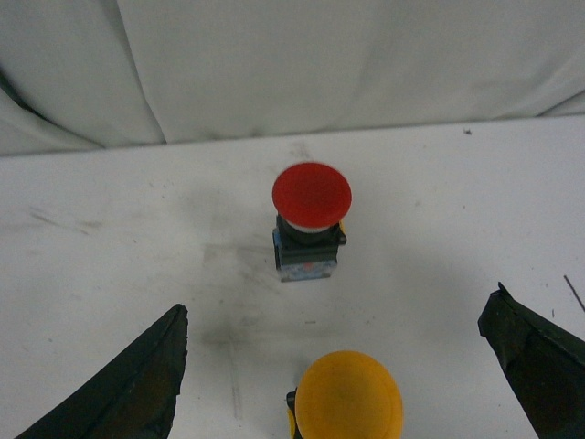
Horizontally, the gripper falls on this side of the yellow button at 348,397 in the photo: left
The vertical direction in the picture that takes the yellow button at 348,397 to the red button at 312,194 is up.
